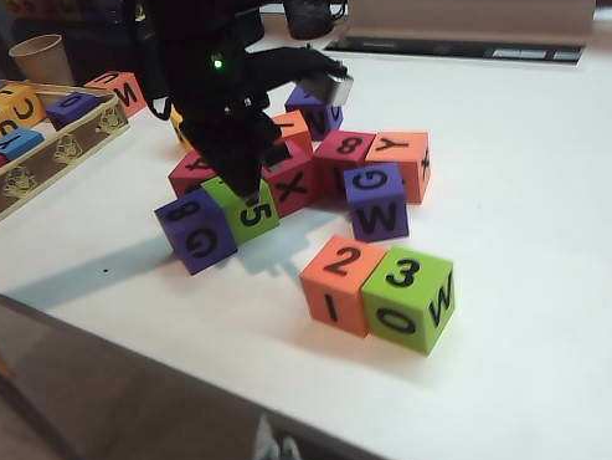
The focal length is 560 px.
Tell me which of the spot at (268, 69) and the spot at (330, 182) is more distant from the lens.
the spot at (330, 182)
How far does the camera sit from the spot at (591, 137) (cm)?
approx. 56.9 centimetres
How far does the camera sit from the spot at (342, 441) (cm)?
approx. 37.1 centimetres
